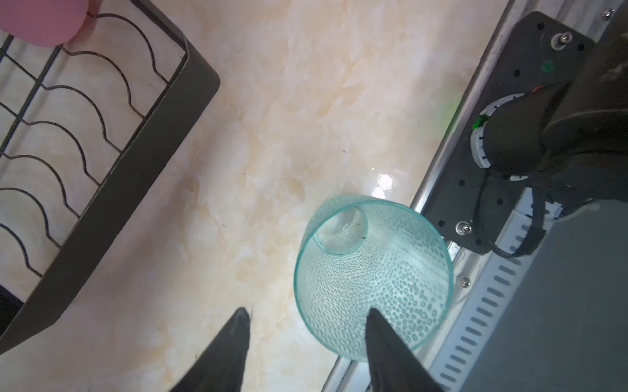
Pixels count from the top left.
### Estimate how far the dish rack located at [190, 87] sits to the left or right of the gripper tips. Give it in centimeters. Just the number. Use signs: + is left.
+8.5

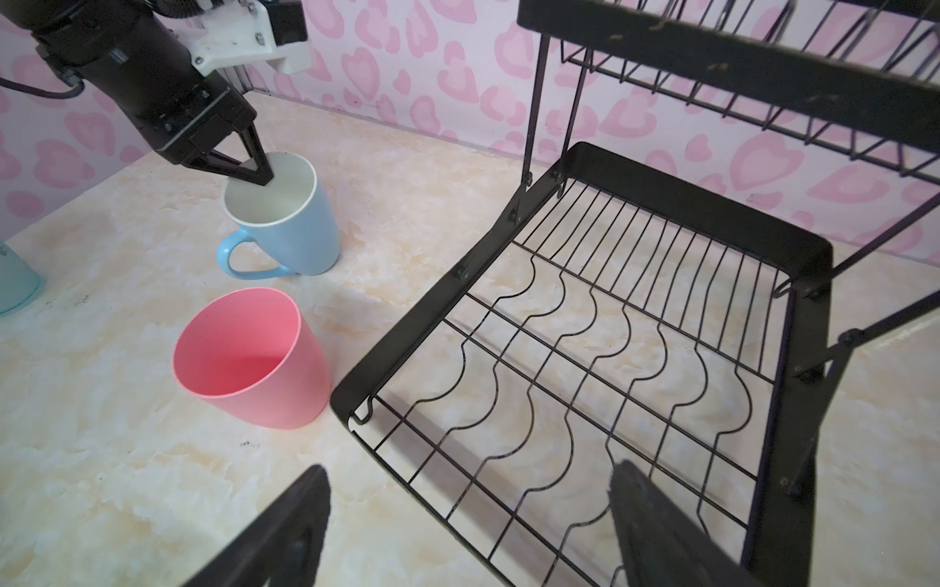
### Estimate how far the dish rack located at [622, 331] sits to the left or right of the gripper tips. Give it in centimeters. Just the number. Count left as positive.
-14.9

